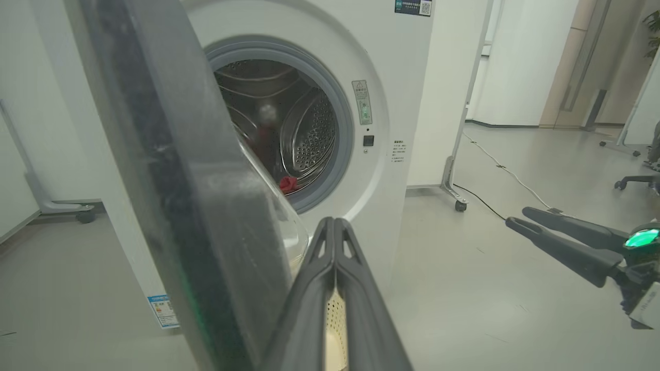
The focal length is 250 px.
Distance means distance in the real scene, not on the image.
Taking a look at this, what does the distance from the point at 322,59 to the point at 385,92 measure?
0.371 ft

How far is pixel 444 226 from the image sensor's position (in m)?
1.122

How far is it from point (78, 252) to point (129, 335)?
0.393m

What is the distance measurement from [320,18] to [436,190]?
4.192 ft

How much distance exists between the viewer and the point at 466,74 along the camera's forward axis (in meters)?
0.999

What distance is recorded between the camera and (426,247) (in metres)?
0.965

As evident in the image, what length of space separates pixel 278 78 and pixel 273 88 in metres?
0.033

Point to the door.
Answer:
(170, 181)

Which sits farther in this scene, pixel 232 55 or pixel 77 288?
pixel 77 288

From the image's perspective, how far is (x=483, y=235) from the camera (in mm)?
1102

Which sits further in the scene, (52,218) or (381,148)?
(52,218)

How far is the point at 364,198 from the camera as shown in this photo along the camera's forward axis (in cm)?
51.3

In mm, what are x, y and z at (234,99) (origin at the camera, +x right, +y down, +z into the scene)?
(-273, -275, 708)

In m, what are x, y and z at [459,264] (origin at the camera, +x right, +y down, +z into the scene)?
(0.464, 0.244, 0.909)

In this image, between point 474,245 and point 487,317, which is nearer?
point 487,317

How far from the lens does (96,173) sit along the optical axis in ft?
1.292

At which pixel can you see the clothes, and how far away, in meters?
[289, 182], 0.560 meters

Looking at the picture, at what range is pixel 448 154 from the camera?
46.04 inches

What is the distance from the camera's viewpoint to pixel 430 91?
1006 millimetres
